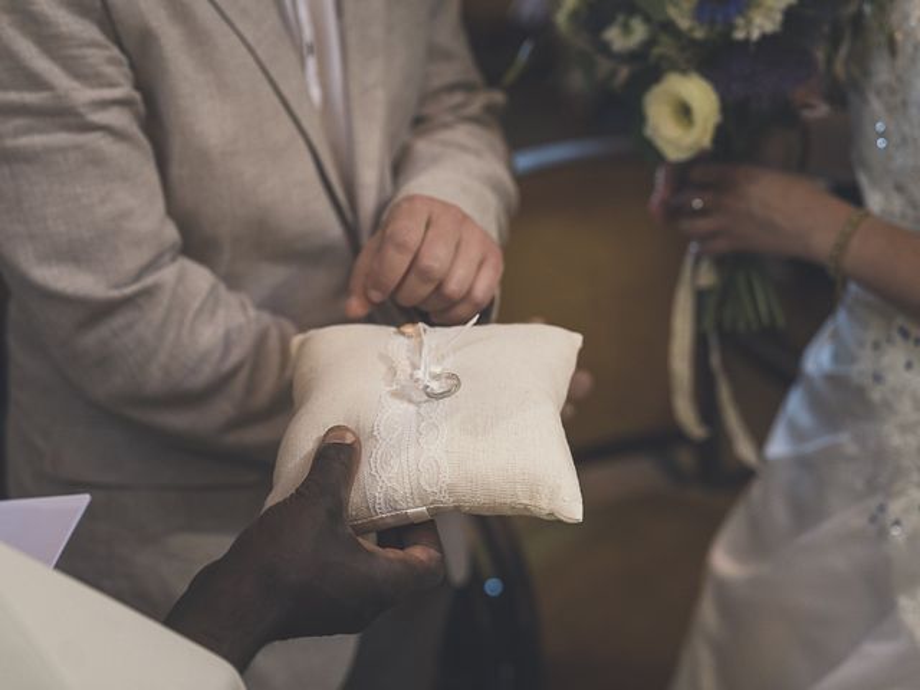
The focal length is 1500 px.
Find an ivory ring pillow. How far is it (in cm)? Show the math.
Pixel: (437, 419)
Endpoints: (296, 407), (564, 433)
Size in the image = sqrt((564 - 296)^2 + (433 - 407)^2) = 269 px
Real size: about 14.8 cm
Distance = focal length * real size / size in the image = 1500 * 14.8 / 269 = 82.5 cm
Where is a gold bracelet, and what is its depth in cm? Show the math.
Pixel: (843, 247)
Endpoints: (837, 295), (857, 210)
Size in the image = sqrt((857 - 837)^2 + (295 - 210)^2) = 87 px
Real size: about 6.3 cm
Distance = focal length * real size / size in the image = 1500 * 6.3 / 87 = 108.6 cm
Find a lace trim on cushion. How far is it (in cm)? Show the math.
Pixel: (407, 434)
Endpoints: (404, 509), (411, 338)
Size in the image = sqrt((411 - 404)^2 + (509 - 338)^2) = 171 px
Real size: about 9.2 cm
Distance = focal length * real size / size in the image = 1500 * 9.2 / 171 = 80.7 cm
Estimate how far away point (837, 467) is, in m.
1.187
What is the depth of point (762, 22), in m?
1.020
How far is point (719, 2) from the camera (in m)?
1.023
